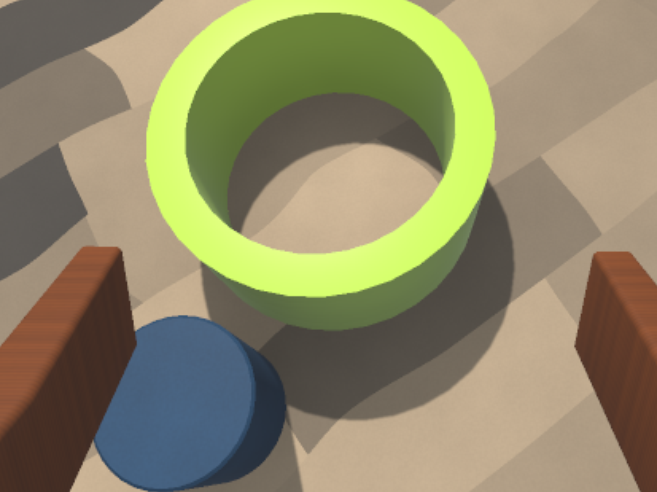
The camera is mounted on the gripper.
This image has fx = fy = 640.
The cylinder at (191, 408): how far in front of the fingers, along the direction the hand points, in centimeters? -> About 3.4 cm along the axis.
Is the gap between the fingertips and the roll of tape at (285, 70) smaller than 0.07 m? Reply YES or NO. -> NO
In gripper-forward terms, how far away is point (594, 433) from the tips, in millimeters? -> Still 55 mm.
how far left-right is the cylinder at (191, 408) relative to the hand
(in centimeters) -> 4.0 cm left, more or less.
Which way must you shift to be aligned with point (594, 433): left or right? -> Looks like right.
